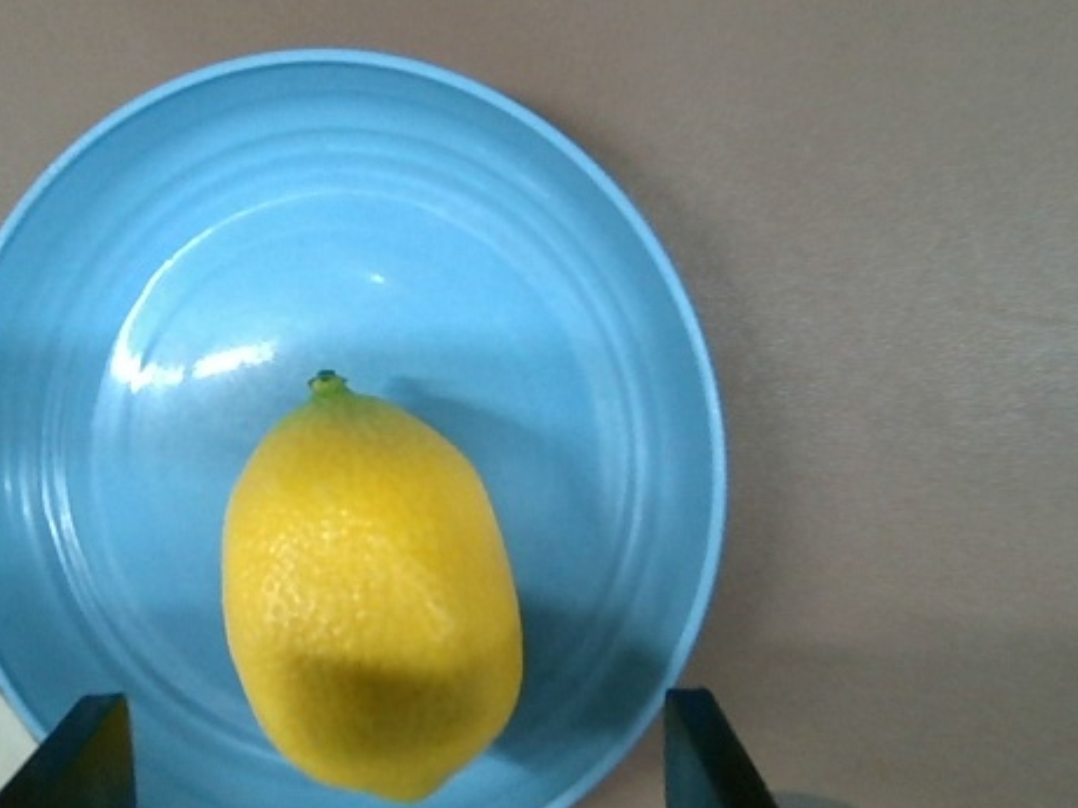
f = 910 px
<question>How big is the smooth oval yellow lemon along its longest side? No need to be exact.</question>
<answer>approximately 9cm</answer>
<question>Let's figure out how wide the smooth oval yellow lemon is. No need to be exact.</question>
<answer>approximately 6cm</answer>
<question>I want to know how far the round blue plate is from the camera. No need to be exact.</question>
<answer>approximately 24cm</answer>
